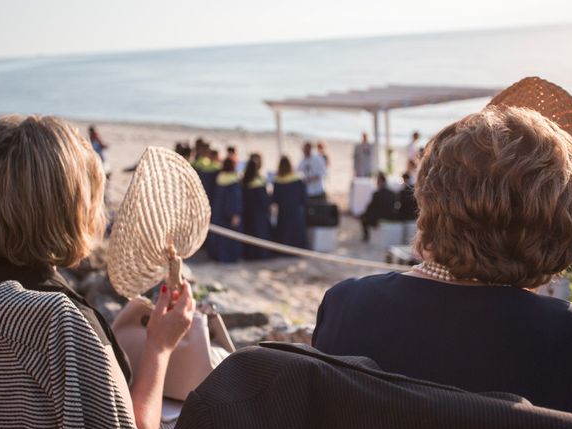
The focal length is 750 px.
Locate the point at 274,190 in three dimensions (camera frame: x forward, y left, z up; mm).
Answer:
(10695, 164, 343)

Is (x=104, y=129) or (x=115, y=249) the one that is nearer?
(x=115, y=249)

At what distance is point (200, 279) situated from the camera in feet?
28.4

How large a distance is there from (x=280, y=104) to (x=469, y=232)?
15.6 m

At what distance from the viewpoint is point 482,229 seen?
4.57 ft

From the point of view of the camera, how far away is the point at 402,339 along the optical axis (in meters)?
1.33

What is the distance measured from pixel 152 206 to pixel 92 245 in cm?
22

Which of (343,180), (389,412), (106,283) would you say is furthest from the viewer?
(343,180)

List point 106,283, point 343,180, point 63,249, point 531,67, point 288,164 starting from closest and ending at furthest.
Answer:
1. point 63,249
2. point 106,283
3. point 288,164
4. point 343,180
5. point 531,67

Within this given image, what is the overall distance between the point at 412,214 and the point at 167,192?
9422 millimetres

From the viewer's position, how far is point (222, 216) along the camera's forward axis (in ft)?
33.1

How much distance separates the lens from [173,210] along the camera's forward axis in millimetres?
2242

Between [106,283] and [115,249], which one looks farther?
[106,283]

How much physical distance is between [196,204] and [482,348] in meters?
1.24

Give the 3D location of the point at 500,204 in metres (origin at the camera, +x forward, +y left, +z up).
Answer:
(1.35, -0.39, 0.02)

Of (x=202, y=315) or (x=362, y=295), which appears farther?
(x=202, y=315)

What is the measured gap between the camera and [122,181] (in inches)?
736

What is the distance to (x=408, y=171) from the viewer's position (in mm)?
11974

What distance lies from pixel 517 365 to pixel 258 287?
777cm

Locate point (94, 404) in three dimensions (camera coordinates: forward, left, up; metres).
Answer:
(1.43, 0.37, -0.36)

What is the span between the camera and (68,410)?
1391mm

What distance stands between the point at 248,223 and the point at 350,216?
13.4 feet

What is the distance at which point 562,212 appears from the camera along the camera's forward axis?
4.43 feet
